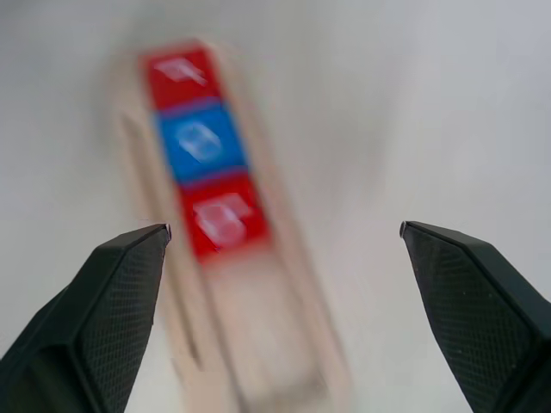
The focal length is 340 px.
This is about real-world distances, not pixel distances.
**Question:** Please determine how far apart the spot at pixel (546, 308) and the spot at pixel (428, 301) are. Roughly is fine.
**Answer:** It comes to 31 mm.

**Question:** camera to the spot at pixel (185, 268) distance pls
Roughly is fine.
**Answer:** 146 mm, roughly.

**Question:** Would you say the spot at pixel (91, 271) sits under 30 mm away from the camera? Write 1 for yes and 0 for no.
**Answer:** 0

